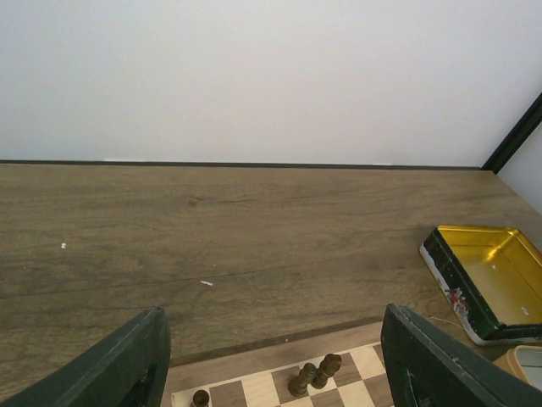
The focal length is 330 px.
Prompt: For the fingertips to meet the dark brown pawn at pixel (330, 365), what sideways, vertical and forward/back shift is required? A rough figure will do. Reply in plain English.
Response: You'd move 2 inches to the right, 7 inches down and 5 inches forward.

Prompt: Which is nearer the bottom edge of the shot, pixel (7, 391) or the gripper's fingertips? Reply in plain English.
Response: Pixel (7, 391) is nearer the bottom of the shot than the gripper's fingertips.

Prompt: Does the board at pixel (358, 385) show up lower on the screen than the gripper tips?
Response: Yes.

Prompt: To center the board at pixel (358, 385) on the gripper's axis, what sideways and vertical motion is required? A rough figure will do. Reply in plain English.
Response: The sideways and vertical offset from the gripper's axis to the board at pixel (358, 385) is 3 inches to the right and 9 inches down.

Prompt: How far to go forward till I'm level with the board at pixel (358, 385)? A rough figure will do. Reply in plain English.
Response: Still 6 inches.

